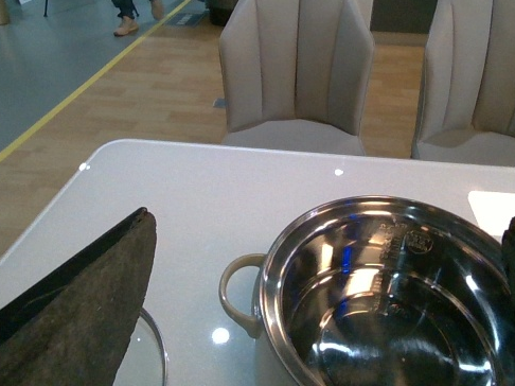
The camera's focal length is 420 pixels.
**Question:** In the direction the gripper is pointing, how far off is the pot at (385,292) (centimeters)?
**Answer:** 23.3

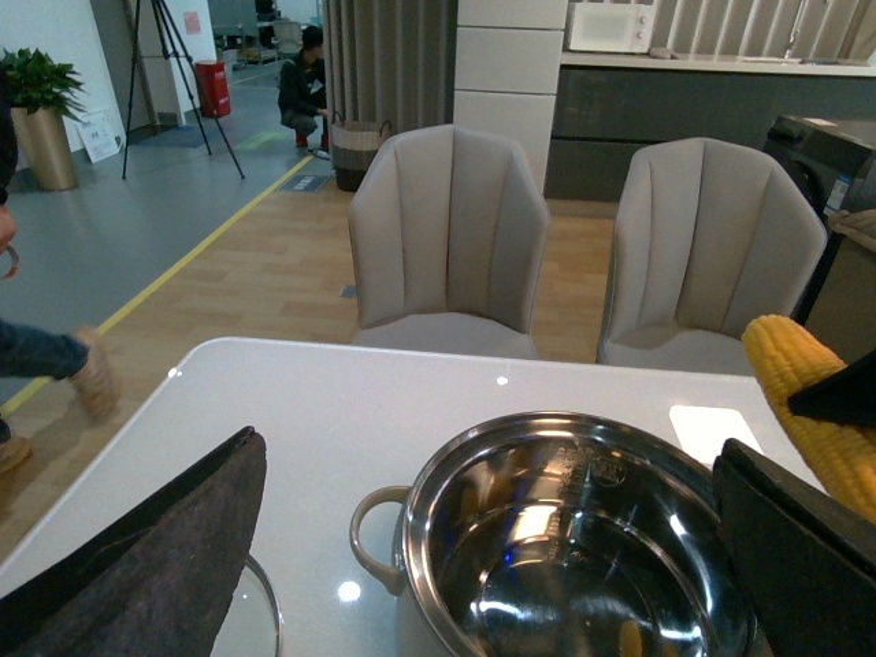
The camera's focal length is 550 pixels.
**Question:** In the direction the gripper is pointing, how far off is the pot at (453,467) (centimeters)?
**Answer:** 22.9

